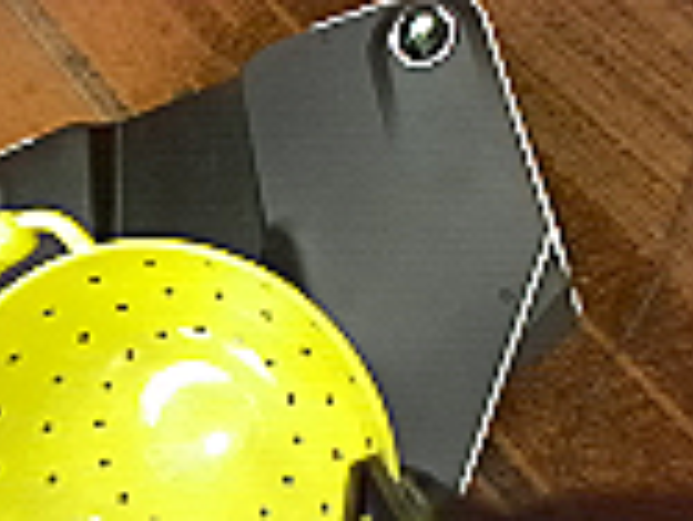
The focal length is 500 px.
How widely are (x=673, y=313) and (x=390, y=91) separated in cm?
43.8

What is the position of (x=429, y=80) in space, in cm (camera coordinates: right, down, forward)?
(6.8, -14.9, 42.0)

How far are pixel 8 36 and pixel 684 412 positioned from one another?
1.195 meters

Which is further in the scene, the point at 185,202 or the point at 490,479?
the point at 490,479

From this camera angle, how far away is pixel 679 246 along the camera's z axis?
61.6 cm

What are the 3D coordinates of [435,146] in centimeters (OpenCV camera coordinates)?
(7.1, -9.3, 41.4)

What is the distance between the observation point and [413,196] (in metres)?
0.413

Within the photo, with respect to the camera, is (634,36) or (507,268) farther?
(634,36)

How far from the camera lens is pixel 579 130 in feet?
2.121

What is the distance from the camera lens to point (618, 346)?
0.618m

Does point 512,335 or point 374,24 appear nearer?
point 512,335

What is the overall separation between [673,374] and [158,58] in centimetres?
86.0

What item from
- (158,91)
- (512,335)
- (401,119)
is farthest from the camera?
(158,91)

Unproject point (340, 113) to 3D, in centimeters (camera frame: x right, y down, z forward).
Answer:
(-0.5, -12.9, 43.9)

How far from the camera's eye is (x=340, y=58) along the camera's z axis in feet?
1.453

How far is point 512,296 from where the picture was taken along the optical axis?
0.370 meters

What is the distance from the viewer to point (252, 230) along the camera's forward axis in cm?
47.1

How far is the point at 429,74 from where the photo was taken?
1.380 ft

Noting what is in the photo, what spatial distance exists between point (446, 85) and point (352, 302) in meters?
0.193

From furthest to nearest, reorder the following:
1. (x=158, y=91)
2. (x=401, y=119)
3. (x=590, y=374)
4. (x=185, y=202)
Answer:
1. (x=158, y=91)
2. (x=590, y=374)
3. (x=185, y=202)
4. (x=401, y=119)

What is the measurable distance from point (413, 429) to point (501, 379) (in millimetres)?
72

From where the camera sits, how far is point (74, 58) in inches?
33.27

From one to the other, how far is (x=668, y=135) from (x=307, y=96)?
0.453 m
